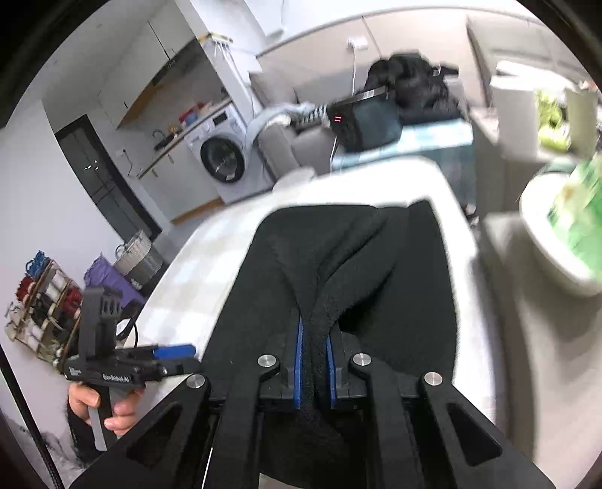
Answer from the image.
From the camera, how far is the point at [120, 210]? 246 centimetres
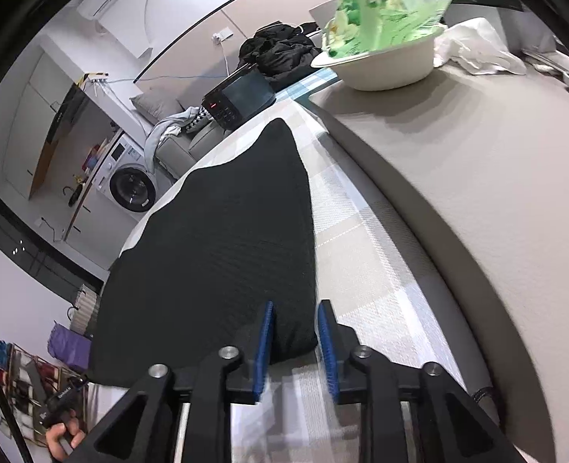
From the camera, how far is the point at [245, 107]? 97 centimetres
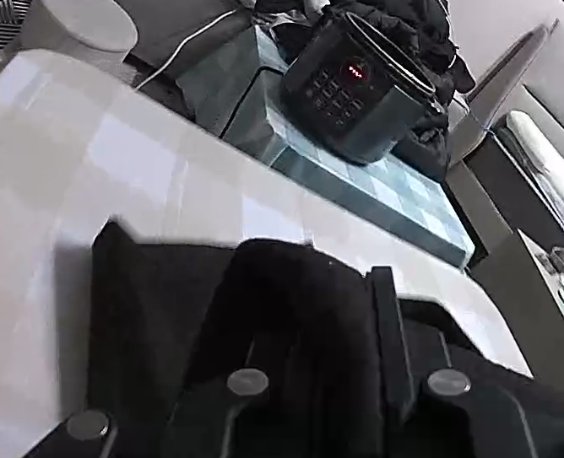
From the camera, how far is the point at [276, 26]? 155 centimetres
